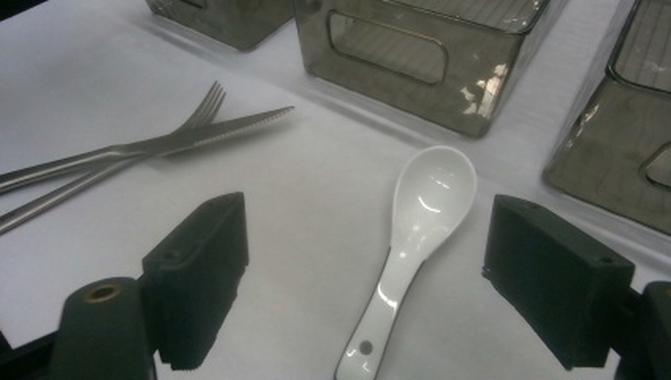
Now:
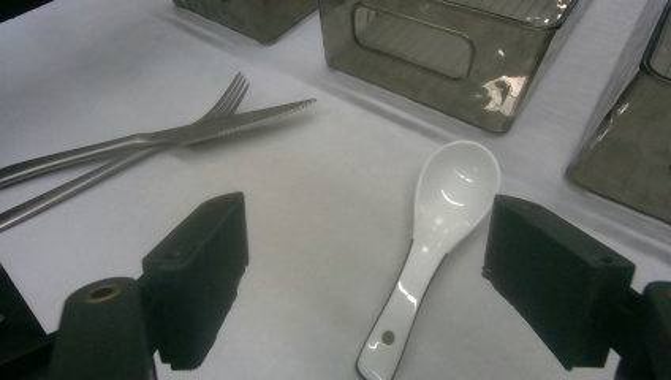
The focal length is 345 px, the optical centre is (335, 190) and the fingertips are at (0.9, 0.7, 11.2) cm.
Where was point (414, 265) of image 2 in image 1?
[392, 271]
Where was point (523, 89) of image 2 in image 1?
[497, 93]
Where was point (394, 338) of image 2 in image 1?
[372, 348]
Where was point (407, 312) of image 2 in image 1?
[385, 320]
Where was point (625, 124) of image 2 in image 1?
[597, 126]
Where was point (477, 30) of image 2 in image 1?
[450, 37]
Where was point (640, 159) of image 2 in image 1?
[612, 161]
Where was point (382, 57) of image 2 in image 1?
[359, 64]
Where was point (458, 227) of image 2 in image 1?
[435, 232]
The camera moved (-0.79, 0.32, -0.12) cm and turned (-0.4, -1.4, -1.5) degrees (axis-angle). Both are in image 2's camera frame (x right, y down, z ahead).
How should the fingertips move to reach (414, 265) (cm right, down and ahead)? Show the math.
In image 1: (392, 271)
Lens distortion: small
With the camera's turn undone = (392, 271) rotated by (0.4, 1.4, 1.5) degrees = (398, 270)
Parallax in x = 398 - 414 = -16 px
Pixels from centre = 398 - 335 = 63 px
Depth = (focal length * move right - pixels from centre * move ahead) / parallax = (345 * (-0.79) - 63 * (-0.12)) / (-16) = (-272.55 - (-7.56)) / (-16) = -264.99 / (-16) = 16.6 cm
Right of the camera = (x - centre x) * depth / focal length = (414 - 335) * 16.6 / 345 = 3.8 cm
Down from the camera = (y - centre y) * depth / focal length = (265 - 190) * 16.6 / 345 = 3.6 cm
Offset = (right, down, depth) - fingertips = (3.8, 3.6, 16.6) - (0.9, 0.7, 11.2) = (2.9, 2.9, 5.4) cm
Is that point where the fingertips would close? no
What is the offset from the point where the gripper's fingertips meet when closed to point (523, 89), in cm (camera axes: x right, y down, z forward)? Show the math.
In image 1: (497, 93)
Lens distortion: small
With the camera's turn undone = (497, 93) rotated by (0.4, 1.4, 1.5) degrees = (510, 94)
Parallax in x = 510 - 523 = -13 px
Pixels from centre = 510 - 335 = 175 px
Depth = (focal length * move right - pixels from centre * move ahead) / parallax = (345 * (-0.79) - 175 * (-0.12)) / (-13) = (-272.55 - (-21)) / (-13) = -251.55 / (-13) = 19.4 cm
Right of the camera = (x - centre x) * depth / focal length = (523 - 335) * 19.4 / 345 = 10.6 cm
Down from the camera = (y - centre y) * depth / focal length = (89 - 190) * 19.4 / 345 = -5.7 cm
Offset = (right, down, depth) - fingertips = (10.6, -5.7, 19.4) - (0.9, 0.7, 11.2) = (9.7, -6.4, 8.2) cm
Is that point where the fingertips would close? no
